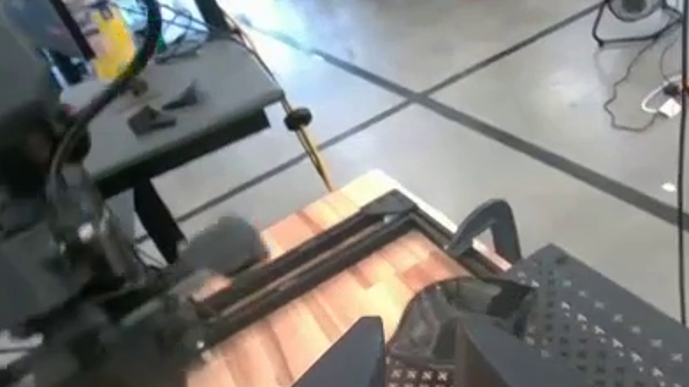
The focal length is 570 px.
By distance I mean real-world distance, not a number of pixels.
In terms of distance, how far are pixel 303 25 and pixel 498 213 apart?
466.9cm

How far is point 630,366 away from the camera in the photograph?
0.34 meters

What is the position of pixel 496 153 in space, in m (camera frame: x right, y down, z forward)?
(0.660, -0.169, 2.469)

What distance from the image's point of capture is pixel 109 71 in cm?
126.1

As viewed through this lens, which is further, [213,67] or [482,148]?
[482,148]

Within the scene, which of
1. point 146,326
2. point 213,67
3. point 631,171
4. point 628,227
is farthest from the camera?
point 631,171

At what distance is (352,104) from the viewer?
3387 mm

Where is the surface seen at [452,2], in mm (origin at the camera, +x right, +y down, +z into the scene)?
(808, -1409, 4328)

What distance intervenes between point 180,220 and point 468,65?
5.944ft

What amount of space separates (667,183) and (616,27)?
148.1cm

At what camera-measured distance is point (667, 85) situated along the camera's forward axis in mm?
2466

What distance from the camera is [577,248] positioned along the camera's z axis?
1837 millimetres

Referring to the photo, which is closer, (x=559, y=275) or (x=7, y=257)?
(x=7, y=257)

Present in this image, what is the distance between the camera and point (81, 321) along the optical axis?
270 millimetres

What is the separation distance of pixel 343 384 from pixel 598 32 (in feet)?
11.37

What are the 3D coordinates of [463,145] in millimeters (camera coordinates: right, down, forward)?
(546, -219, 2627)

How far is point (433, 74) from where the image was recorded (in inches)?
132.29

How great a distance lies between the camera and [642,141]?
2211mm

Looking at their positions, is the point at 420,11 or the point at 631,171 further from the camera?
the point at 420,11

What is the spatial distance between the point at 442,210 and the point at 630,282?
31.35 inches

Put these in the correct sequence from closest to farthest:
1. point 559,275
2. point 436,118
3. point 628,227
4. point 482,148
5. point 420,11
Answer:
point 559,275 < point 628,227 < point 482,148 < point 436,118 < point 420,11

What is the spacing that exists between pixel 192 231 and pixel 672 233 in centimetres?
199.3

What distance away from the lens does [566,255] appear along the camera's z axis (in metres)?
0.44
